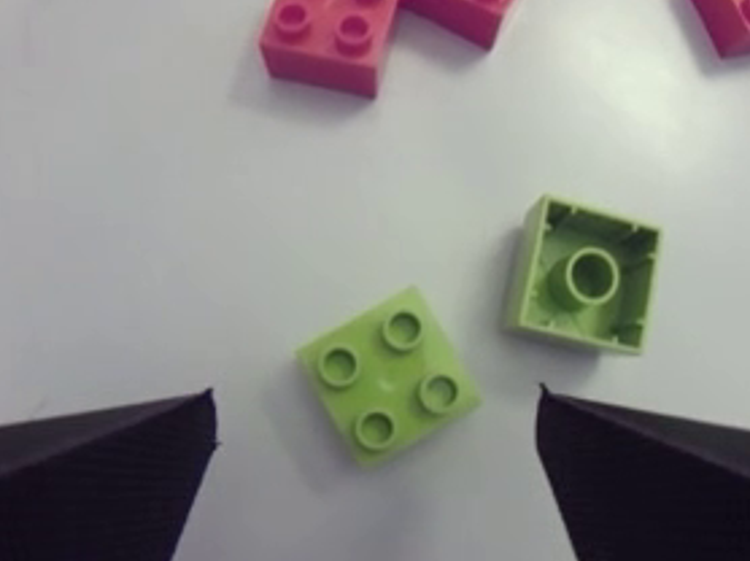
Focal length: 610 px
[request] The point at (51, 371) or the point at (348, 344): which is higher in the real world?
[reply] the point at (348, 344)
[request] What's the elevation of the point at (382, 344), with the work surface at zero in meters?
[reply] around 0.019 m
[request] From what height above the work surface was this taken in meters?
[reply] around 0.155 m
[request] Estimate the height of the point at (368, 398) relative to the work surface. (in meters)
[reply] around 0.019 m
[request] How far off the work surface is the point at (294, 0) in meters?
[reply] around 0.022 m
